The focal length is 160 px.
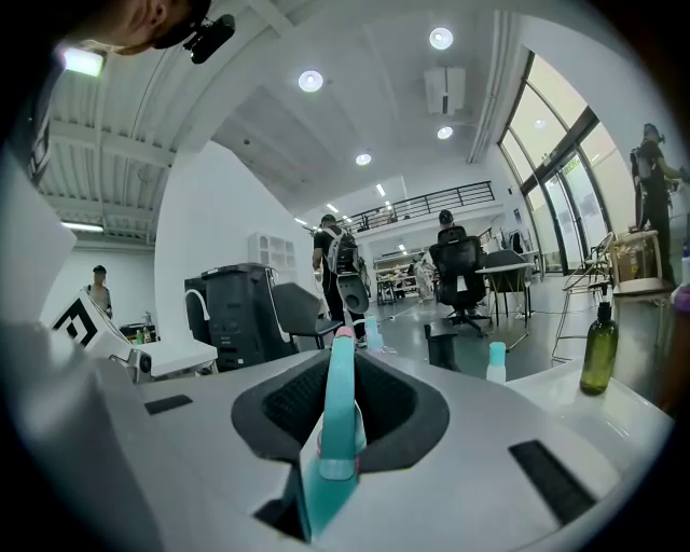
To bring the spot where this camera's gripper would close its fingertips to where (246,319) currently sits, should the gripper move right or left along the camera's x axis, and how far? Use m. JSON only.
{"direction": "left", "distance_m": 0.769}

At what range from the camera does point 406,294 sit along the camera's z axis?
5.26 m

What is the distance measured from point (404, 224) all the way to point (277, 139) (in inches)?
205.36

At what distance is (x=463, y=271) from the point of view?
142.2 centimetres

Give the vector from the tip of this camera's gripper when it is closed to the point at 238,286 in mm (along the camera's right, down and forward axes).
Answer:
(-851, 59, 1068)

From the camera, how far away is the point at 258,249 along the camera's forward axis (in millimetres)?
2570

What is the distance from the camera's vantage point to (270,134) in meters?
3.99

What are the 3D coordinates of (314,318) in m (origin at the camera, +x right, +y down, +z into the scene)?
(-0.220, 0.328, 1.117)

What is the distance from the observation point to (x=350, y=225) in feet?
21.58

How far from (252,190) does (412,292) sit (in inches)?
209.27

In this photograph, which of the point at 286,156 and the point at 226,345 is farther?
the point at 286,156

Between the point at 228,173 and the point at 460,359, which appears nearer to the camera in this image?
the point at 460,359

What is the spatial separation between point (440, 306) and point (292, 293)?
2898mm

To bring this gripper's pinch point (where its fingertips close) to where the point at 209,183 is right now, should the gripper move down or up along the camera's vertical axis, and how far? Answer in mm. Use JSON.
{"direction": "up", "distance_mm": 1452}

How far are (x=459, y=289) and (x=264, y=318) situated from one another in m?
1.86

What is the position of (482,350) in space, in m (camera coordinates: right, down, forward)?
(1.146, 0.659, 1.046)

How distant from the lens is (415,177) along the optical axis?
217.78 inches

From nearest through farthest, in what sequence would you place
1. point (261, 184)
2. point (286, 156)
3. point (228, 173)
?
point (228, 173) → point (261, 184) → point (286, 156)

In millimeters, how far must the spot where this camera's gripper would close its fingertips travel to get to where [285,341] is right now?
1551

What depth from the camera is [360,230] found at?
20.904 feet

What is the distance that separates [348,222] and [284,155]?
3710 millimetres

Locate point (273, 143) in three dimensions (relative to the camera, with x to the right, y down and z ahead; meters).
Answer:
(-2.425, -4.325, 4.383)

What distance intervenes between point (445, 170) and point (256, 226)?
6.49 m

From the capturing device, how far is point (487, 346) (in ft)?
3.50

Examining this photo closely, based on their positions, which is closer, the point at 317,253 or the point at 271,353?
the point at 271,353

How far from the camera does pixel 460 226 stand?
1.43 m

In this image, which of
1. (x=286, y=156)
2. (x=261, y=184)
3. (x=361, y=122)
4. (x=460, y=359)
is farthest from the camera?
(x=286, y=156)
